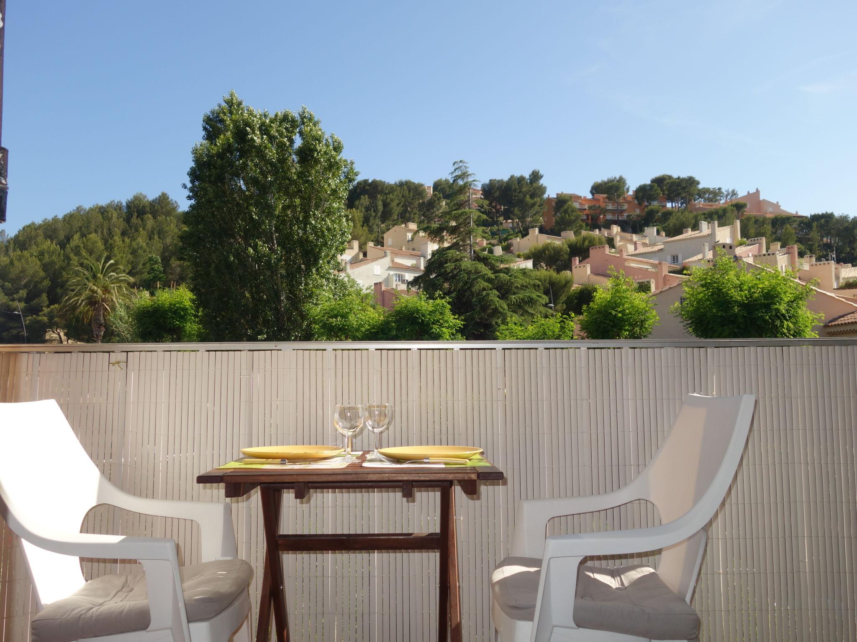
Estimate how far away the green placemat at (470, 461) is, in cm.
163.5
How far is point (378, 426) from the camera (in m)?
1.77
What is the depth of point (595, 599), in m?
1.39
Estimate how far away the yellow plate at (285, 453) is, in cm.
166.0
